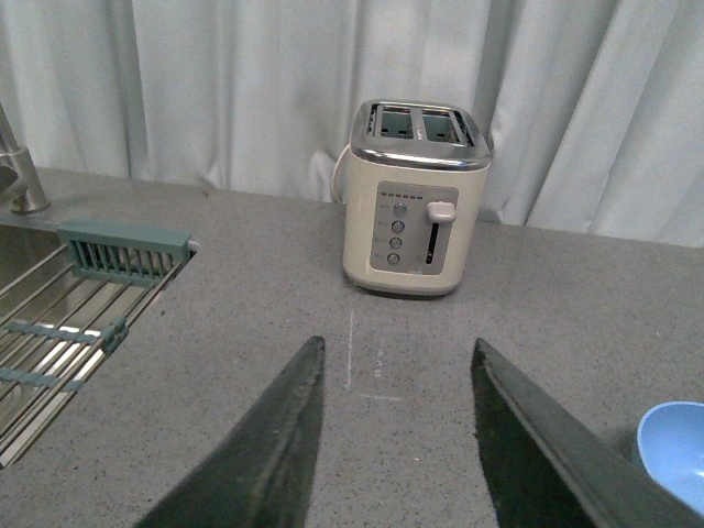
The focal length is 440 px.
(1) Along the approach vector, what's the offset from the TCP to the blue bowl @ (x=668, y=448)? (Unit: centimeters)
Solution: 15.9
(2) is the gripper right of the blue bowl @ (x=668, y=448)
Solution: No
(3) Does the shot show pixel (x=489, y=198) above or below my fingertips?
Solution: Above
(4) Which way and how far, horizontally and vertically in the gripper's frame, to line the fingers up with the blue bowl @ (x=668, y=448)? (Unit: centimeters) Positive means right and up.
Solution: 25.2, -24.1
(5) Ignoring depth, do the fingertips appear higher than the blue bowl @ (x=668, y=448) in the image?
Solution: Yes
